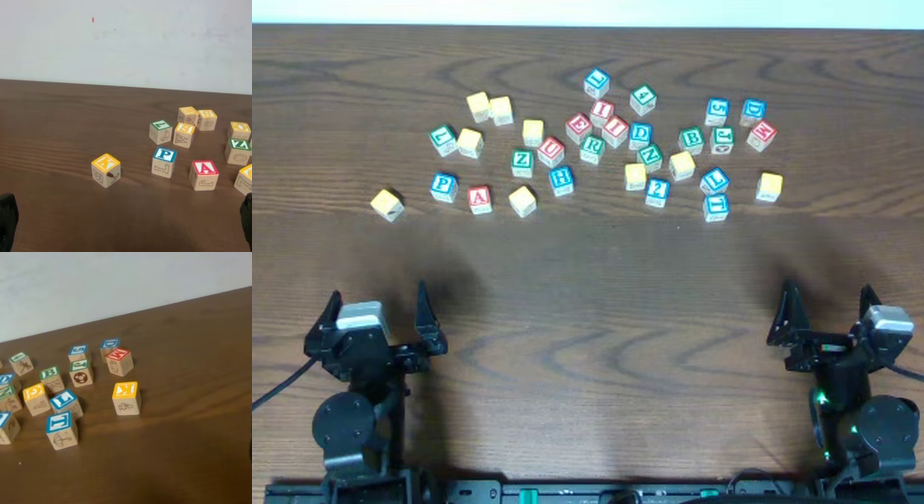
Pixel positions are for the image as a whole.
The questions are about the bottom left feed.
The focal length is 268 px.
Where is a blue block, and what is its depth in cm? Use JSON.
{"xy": [59, 426], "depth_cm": 30.8}
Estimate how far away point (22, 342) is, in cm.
61.8
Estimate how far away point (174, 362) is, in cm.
41.4
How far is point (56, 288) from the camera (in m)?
0.59
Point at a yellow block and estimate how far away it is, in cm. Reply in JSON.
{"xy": [125, 394], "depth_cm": 33.1}
